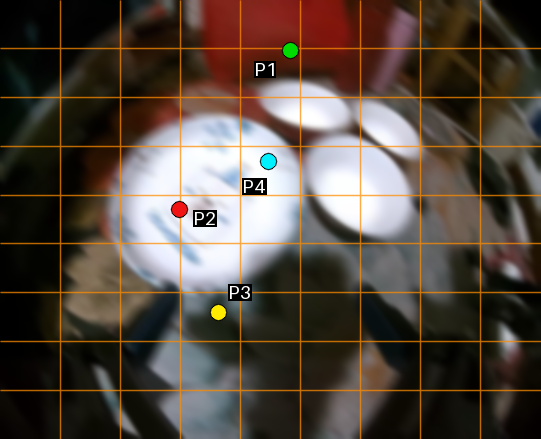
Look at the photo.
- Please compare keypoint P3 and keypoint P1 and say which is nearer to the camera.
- Keypoint P3.
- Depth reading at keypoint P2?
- 19.0 centimeters.
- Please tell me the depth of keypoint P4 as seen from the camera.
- 21.1 centimeters.
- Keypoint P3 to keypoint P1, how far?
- 38.1 centimeters.
